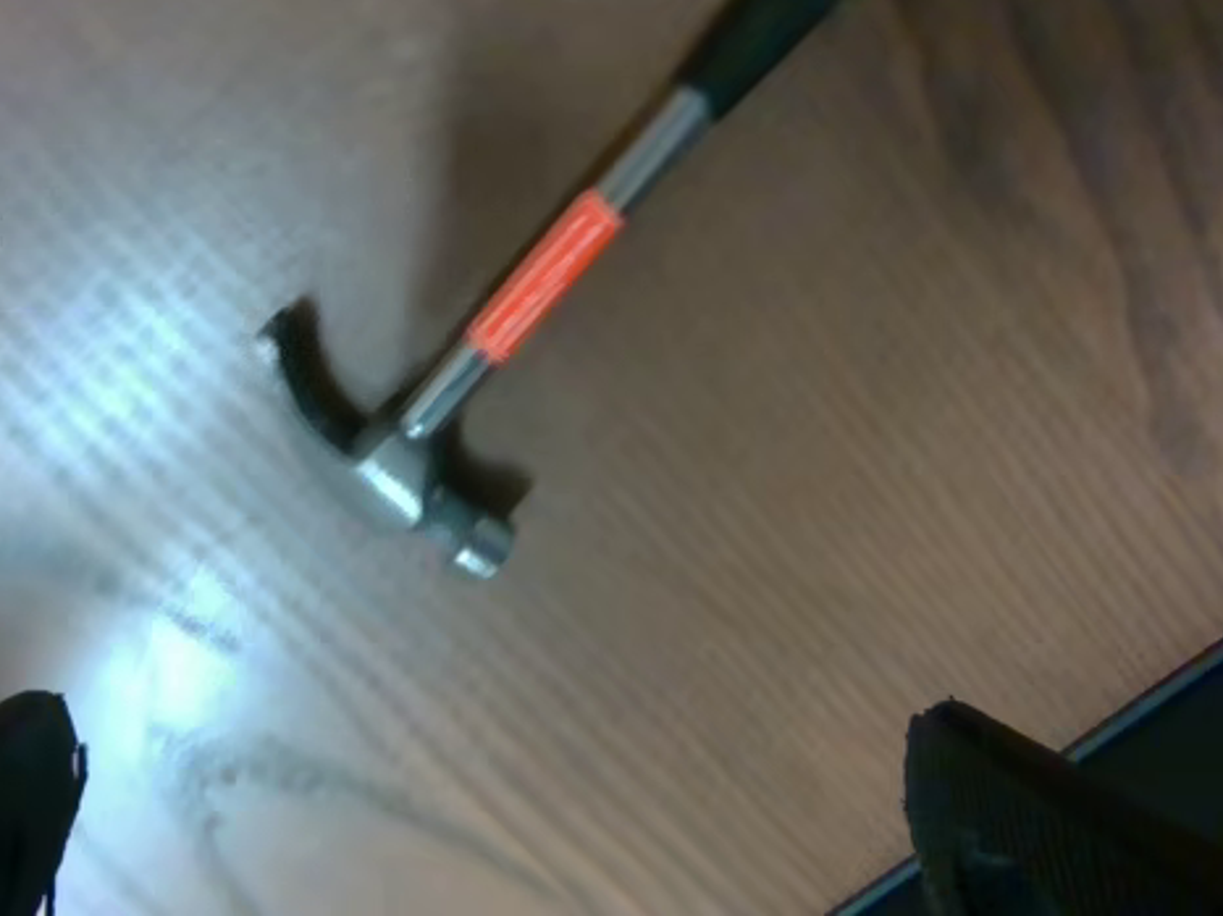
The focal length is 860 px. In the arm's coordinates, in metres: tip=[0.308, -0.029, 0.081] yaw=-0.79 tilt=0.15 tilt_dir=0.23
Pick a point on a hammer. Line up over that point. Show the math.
Hammer: at (392, 473)
Where the gripper would land: (457, 463)
Error right in the image: about -0.013 m
Error up in the image: about 0.002 m
Image right, in the arm's axes = (cos(yaw), sin(yaw)) = (cos(-0.79), sin(-0.79)) = (0.704, -0.710)
Image up, in the arm's axes = (-sin(yaw), cos(yaw)) = (0.710, 0.704)
Move = error right * image right + error up * image up = -0.013 * (0.704, -0.710) + 0.002 * (0.710, 0.704) = (-0.008, 0.011) m
Goal = tip + move = (0.308, -0.029) + (-0.008, 0.011) = (0.300, -0.018) m
Distance to move = sqrt((-0.008)^2 + 0.011^2) = 0.014 m
Lined up before the move (within 0.02 m)? 0.014 < 0.02, so yes
